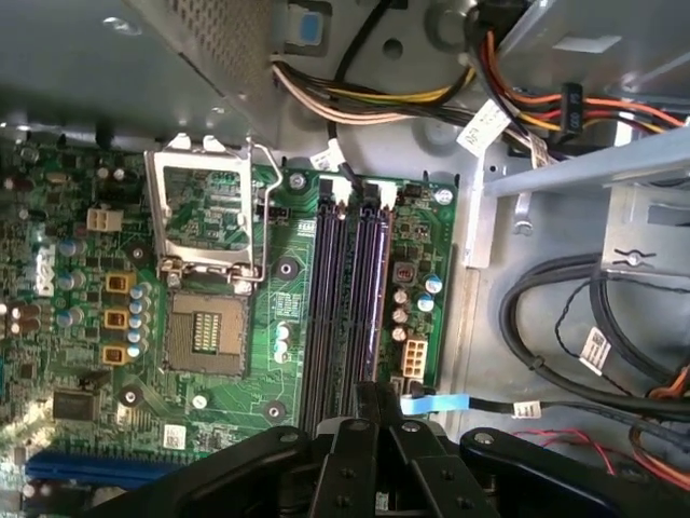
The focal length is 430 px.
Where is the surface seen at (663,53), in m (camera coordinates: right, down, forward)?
(0.113, -0.074, 0.150)

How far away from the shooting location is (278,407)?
0.221 meters

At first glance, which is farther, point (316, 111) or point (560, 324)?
point (560, 324)

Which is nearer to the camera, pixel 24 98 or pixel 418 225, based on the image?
pixel 24 98

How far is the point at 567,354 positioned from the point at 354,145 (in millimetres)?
160

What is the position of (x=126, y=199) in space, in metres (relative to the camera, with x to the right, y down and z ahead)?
(-0.109, -0.032, 0.210)

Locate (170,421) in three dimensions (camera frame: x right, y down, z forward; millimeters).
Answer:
(-92, 83, 222)

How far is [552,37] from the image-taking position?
0.145 meters

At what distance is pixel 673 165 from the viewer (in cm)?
8.9

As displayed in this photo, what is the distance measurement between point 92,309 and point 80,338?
17 mm

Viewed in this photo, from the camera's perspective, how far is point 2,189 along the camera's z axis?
208 millimetres

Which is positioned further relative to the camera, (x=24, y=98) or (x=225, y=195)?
(x=225, y=195)

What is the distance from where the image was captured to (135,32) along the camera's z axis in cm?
8.2

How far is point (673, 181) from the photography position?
16.7 cm

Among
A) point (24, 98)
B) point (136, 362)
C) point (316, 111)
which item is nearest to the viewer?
point (24, 98)

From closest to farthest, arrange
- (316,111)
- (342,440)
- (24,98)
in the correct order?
1. (342,440)
2. (24,98)
3. (316,111)

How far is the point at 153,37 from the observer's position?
84 millimetres

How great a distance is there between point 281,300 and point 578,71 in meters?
0.165

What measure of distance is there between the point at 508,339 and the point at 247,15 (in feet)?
0.619

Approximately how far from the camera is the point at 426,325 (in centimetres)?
21.6

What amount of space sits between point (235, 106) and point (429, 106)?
0.336 ft

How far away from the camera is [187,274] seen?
8.36 inches

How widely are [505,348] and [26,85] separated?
9.29 inches
